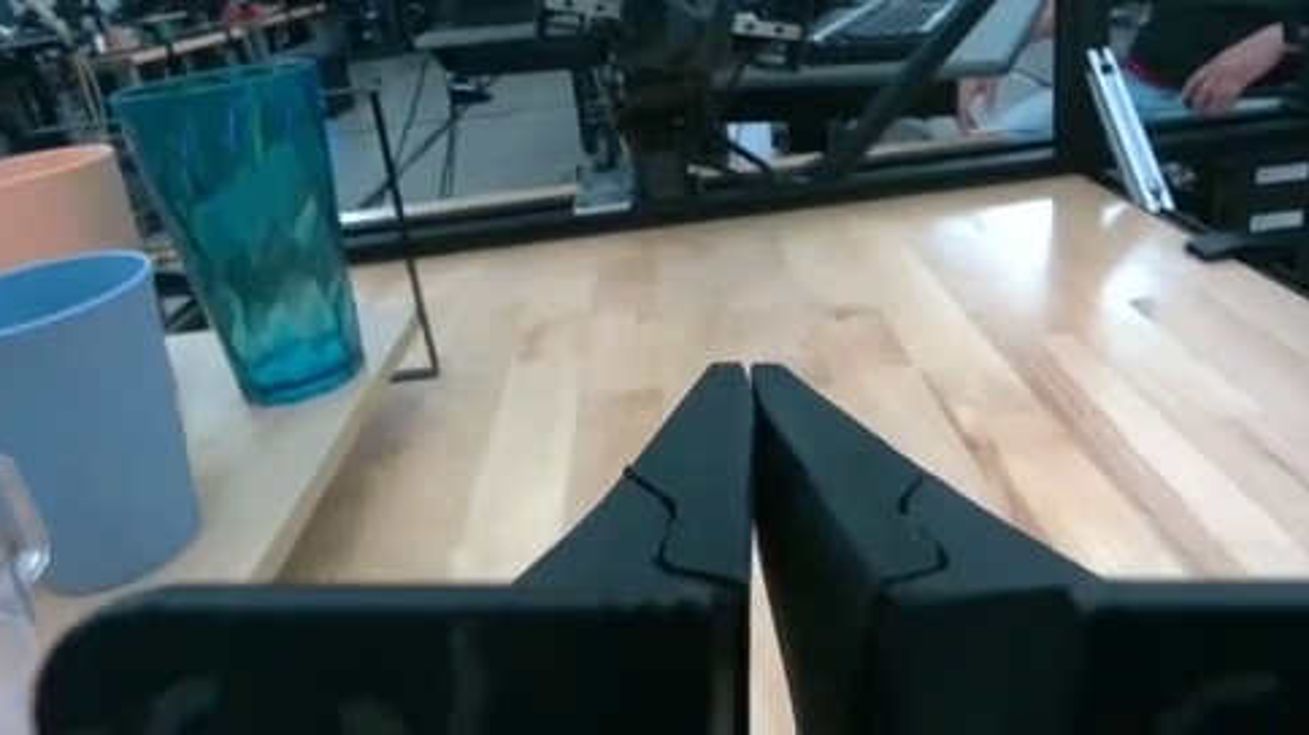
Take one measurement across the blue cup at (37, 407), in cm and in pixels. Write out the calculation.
Physical span ≈ 12.1 cm
Endpoints: (4, 273), (84, 593)
Apparent span = sqrt((84 - 4)^2 + (593 - 273)^2) = 330 px
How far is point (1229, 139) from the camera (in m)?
0.740
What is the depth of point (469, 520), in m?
0.402
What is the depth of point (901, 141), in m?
0.850
